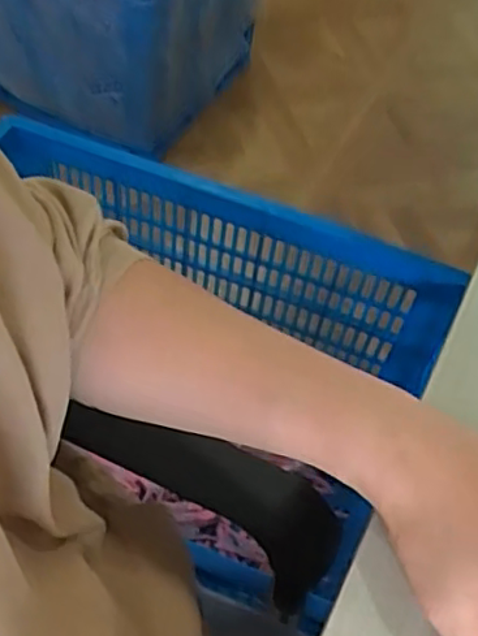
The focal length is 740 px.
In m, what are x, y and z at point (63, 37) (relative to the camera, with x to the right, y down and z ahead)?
(-0.282, -0.447, 1.202)

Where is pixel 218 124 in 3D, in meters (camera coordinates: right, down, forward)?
(-0.041, -0.361, 1.414)

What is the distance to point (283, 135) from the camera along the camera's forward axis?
138.7 centimetres

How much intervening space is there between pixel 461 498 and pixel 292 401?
0.273 ft

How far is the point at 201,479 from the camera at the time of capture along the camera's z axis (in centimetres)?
46.2

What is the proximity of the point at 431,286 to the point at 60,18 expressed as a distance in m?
0.728

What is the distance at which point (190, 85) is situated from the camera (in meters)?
1.266

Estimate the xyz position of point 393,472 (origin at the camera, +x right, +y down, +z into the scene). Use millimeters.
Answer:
(65, 66, 312)

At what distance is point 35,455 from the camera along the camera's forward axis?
315 mm

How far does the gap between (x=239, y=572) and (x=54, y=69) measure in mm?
939

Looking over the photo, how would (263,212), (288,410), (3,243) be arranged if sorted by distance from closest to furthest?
(3,243)
(288,410)
(263,212)

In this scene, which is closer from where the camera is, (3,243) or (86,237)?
(3,243)

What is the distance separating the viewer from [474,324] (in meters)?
0.433

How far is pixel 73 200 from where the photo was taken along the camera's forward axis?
0.369 meters

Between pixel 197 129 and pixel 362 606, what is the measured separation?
3.917 ft

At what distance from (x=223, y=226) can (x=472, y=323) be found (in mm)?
530

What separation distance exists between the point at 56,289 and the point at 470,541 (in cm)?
19.9

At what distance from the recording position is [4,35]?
1.263m

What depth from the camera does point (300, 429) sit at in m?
0.333

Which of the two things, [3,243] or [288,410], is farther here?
[288,410]

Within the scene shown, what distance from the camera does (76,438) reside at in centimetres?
46.5

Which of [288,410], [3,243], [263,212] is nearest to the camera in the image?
[3,243]
